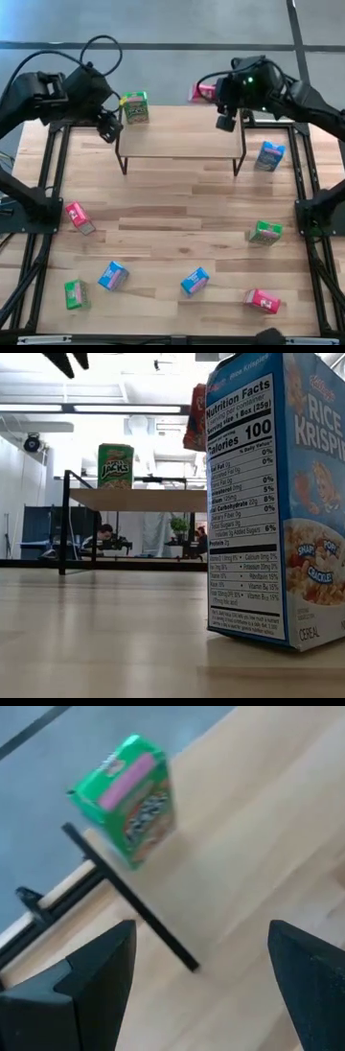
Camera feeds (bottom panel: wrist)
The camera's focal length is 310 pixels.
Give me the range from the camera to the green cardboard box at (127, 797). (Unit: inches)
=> 9.2 in
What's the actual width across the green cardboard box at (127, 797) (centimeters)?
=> 7.3 cm
